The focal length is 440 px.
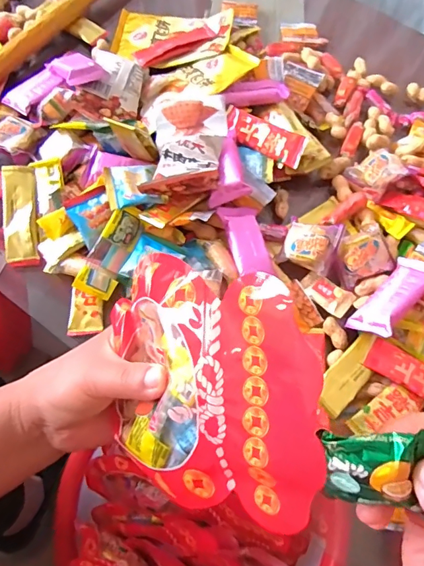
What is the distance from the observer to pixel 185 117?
463mm

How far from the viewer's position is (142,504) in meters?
0.549

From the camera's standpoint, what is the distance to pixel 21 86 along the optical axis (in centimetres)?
50.6

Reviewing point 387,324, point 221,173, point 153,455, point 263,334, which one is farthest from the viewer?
point 221,173

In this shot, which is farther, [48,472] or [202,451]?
[48,472]

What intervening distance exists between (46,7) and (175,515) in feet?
2.186

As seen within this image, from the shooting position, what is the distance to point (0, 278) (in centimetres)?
68.9

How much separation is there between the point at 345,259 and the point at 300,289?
5.3 centimetres

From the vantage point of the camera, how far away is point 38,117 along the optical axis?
0.488 metres

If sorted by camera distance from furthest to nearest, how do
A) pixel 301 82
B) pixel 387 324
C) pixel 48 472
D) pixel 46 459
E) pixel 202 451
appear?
pixel 48 472
pixel 301 82
pixel 387 324
pixel 46 459
pixel 202 451

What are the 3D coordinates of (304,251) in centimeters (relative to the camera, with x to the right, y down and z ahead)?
(9.2, -3.1, 43.3)

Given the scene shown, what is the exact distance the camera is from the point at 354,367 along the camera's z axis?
401 millimetres

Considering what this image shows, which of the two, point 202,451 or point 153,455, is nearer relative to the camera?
point 202,451

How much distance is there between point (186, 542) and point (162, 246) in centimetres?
35.5

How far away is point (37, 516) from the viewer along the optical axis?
70.3 centimetres

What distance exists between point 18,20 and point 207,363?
1.791 feet

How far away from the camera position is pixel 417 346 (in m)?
0.411

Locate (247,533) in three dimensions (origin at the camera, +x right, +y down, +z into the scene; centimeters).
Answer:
(4.5, 31.7, 55.2)

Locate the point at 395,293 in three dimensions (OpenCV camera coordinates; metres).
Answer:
(0.172, 0.010, 0.410)

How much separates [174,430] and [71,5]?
1.788ft

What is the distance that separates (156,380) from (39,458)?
124mm

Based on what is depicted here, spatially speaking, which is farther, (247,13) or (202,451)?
(247,13)

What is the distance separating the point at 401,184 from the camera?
0.477 metres
